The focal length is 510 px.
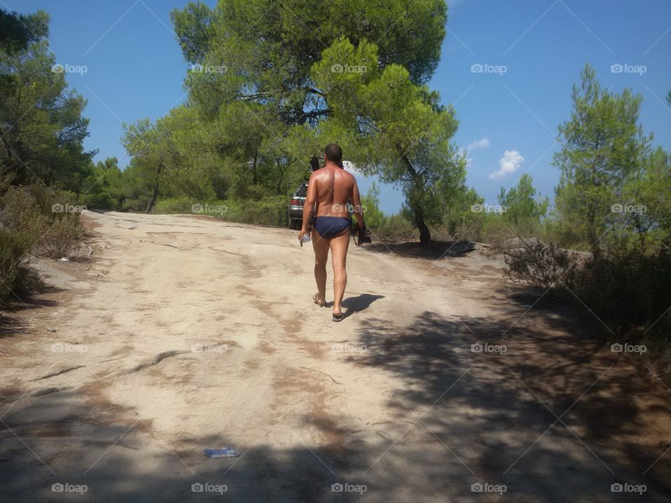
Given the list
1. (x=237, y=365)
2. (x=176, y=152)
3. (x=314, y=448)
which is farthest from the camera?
(x=176, y=152)

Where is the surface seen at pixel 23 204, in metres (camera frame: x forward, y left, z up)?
(8.95, 5.50, 0.83)

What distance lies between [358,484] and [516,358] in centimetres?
287

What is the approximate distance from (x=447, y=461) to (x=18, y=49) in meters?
12.9

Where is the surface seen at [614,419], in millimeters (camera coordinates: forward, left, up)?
(3551, -1947, -1175)

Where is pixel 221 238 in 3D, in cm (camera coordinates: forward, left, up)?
(1161, 260, 30)

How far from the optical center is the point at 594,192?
12.5 metres

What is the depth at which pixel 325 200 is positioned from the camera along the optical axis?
629 centimetres

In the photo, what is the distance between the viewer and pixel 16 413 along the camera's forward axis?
323cm

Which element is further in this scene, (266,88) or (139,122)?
(139,122)

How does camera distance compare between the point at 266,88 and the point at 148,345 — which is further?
the point at 266,88

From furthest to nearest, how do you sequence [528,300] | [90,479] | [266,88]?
[266,88] → [528,300] → [90,479]

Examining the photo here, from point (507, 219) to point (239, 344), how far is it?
13577 mm

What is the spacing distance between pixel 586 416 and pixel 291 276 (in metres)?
5.59

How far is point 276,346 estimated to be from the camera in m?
4.95

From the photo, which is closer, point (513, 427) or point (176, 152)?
point (513, 427)

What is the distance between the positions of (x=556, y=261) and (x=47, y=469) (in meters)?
7.27

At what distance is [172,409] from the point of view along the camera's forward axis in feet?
11.3

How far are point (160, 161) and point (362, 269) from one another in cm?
3057

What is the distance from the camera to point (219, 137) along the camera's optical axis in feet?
56.7

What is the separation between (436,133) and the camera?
1252 cm

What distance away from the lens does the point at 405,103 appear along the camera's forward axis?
40.9ft

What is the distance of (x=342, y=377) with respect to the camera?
418cm
